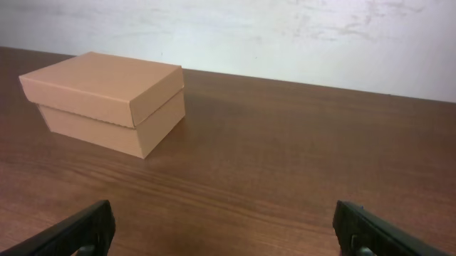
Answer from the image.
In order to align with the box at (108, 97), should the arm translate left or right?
Left
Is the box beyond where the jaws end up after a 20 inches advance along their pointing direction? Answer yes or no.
No
